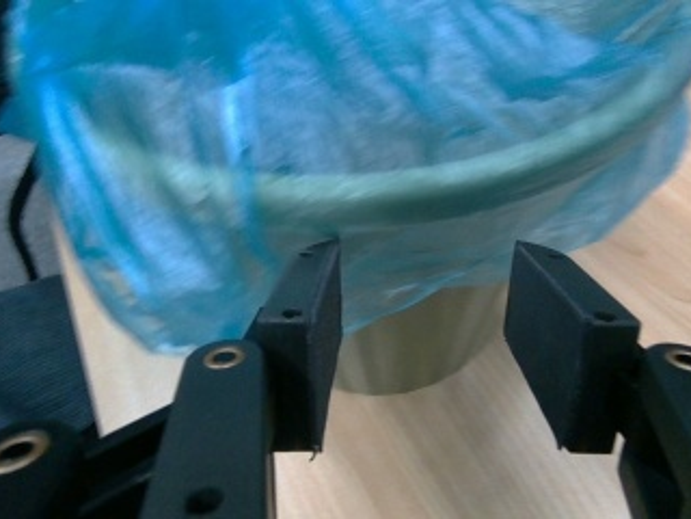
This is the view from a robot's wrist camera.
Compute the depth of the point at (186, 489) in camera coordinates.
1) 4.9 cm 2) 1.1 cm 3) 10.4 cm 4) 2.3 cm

1)

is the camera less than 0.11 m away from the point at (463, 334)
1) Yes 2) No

2)

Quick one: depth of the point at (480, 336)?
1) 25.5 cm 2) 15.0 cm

1)

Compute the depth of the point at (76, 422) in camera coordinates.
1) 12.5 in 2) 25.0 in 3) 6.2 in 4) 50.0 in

1)

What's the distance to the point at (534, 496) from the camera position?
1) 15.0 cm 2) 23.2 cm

2)

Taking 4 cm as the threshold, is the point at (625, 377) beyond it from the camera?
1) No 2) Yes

2)

